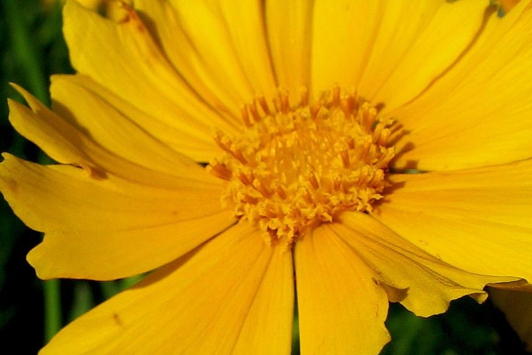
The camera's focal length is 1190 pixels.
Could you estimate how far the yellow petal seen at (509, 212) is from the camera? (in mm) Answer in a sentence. The yellow petal seen at (509, 212) sits 101 millimetres from the camera.
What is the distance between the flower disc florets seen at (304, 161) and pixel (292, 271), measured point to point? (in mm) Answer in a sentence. Going straight from the flower disc florets seen at (304, 161) to pixel (292, 271) covers 12 millimetres.
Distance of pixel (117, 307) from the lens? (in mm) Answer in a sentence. The picture puts pixel (117, 307) at a depth of 102 millimetres.
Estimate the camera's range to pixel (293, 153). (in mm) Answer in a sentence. The camera sees pixel (293, 153) at a depth of 114 millimetres.
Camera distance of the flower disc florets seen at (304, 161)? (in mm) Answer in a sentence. From the viewpoint of this photo, the flower disc florets seen at (304, 161) are 113 millimetres away.
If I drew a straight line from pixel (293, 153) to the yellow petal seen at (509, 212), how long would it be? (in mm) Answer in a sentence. The yellow petal seen at (509, 212) lies at a distance from pixel (293, 153) of about 23 millimetres.
